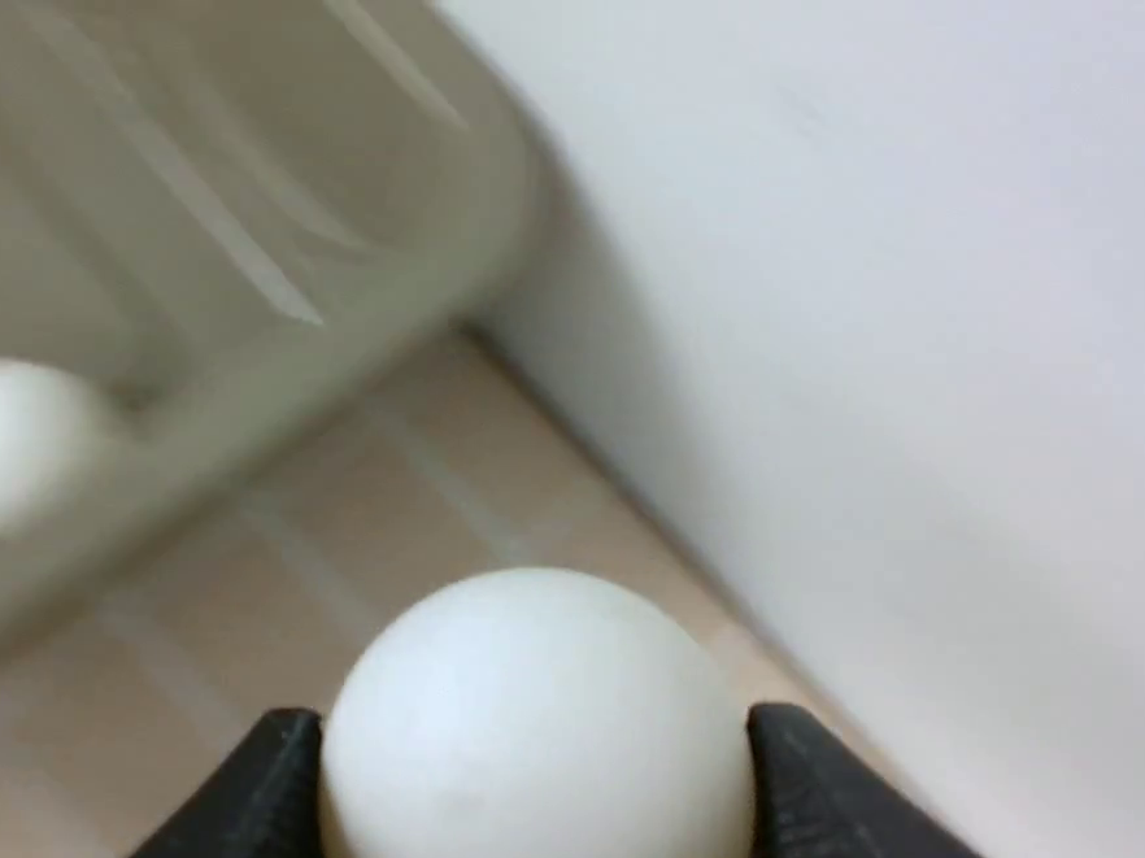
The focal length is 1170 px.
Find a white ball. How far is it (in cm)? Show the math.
Position in the image: (535, 789)
Endpoints: (323, 751), (748, 751)
Size in the image = 748 - 323 = 425 px
Real size ~ 3.7 cm
Distance from the camera = focal length * real size / size in the image = 1170 * 3.7 / 425 = 10.2 cm
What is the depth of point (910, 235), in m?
0.16
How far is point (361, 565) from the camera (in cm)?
26.7
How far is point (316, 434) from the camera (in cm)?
27.7
